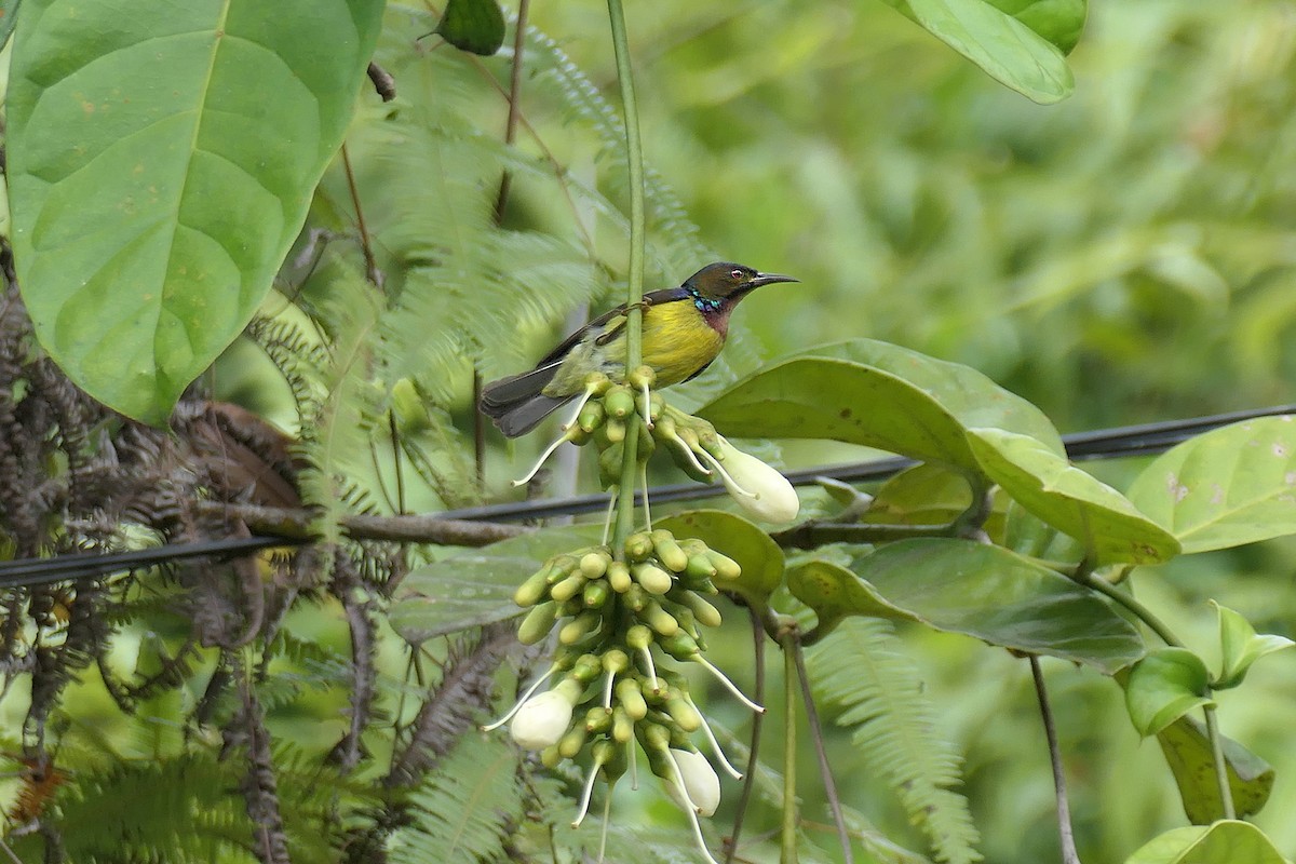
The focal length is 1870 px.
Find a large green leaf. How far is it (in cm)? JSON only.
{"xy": [876, 402], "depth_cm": 68.0}
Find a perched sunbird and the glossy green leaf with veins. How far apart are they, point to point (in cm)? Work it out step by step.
Perched sunbird: at (603, 345), depth ≈ 80.6 cm
Glossy green leaf with veins: at (972, 598), depth ≈ 68.0 cm
Difference across the image ≈ 16.9 cm
Depth difference = 80.6 - 68.0 = 12.6 cm
Total distance = √(difference across the image² + depth difference²) = √(16.9² + 12.6²) = 21.1 cm
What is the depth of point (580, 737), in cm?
57.0
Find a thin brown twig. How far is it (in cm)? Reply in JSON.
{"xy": [365, 525], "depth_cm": 83.1}
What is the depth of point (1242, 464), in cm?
70.2
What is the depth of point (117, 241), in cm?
58.3
